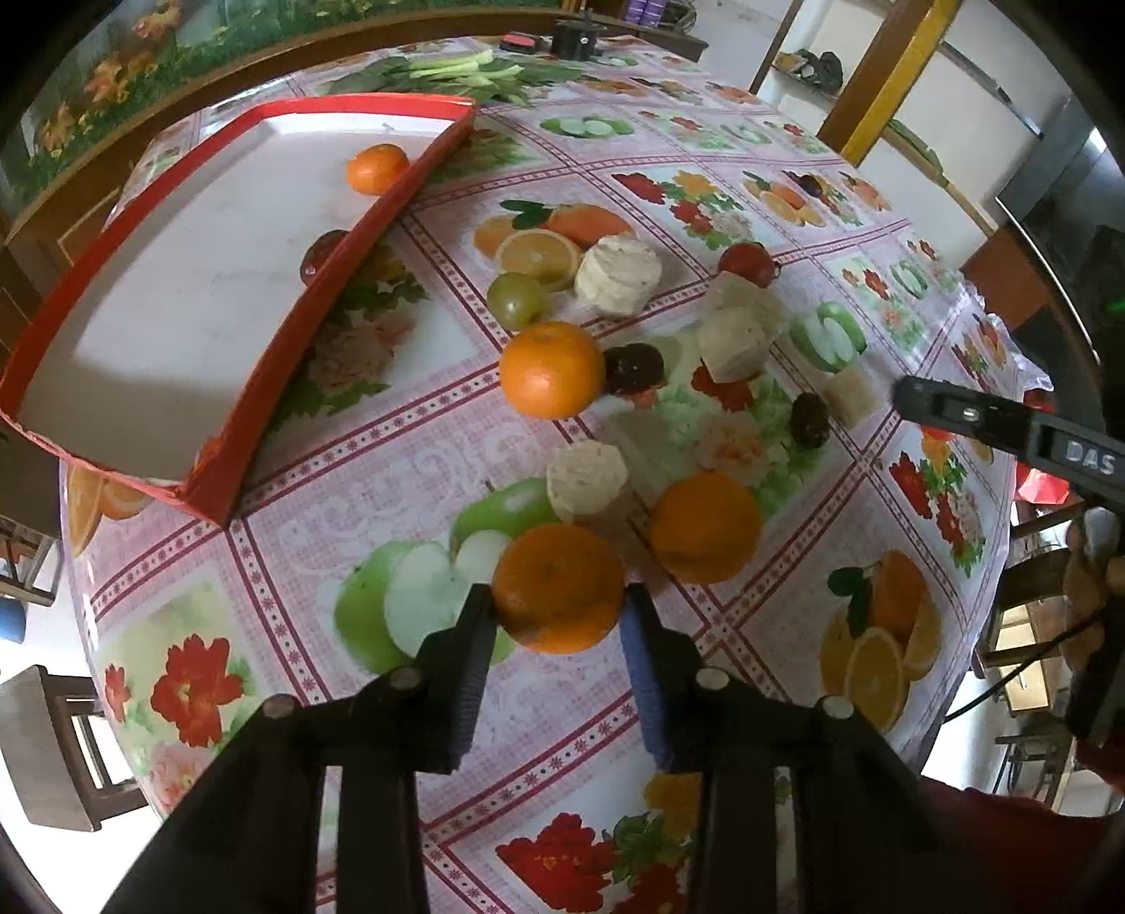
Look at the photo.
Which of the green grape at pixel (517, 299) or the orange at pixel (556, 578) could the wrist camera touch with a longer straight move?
the green grape
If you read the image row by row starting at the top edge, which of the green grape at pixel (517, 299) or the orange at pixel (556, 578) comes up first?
the green grape
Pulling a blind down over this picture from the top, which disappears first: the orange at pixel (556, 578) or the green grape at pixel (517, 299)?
the green grape
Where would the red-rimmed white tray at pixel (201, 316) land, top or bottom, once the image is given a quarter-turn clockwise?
top
